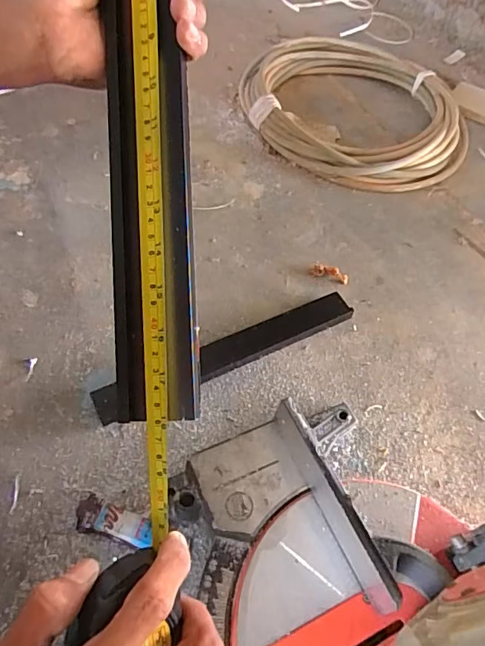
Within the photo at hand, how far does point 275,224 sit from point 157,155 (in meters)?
0.535

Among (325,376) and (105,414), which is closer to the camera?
(105,414)

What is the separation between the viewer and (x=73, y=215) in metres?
0.782

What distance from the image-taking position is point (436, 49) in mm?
1144

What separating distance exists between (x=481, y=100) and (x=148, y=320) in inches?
41.39

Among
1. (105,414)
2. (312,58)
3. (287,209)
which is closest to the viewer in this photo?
(105,414)

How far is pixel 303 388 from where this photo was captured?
2.091ft

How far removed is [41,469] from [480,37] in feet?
4.226

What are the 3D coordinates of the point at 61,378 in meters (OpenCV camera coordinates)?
(-0.235, 0.072, 0.624)

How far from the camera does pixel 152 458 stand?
0.282m

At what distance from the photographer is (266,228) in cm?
80.2

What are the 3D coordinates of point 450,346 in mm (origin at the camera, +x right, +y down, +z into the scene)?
(299, 34, 687)

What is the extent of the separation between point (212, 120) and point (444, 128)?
1.449ft

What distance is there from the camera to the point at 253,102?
3.103 feet

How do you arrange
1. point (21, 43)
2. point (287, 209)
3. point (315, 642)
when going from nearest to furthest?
point (21, 43), point (315, 642), point (287, 209)

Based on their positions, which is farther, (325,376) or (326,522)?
(325,376)

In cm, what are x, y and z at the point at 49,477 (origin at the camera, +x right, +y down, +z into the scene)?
(-22.1, 17.7, 55.0)

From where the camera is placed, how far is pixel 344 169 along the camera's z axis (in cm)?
85.1

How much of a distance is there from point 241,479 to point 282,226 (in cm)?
45.5

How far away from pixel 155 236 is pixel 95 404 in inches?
14.39

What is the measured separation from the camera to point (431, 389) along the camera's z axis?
651mm

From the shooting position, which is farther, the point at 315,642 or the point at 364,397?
the point at 364,397

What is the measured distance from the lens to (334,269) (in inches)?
29.47
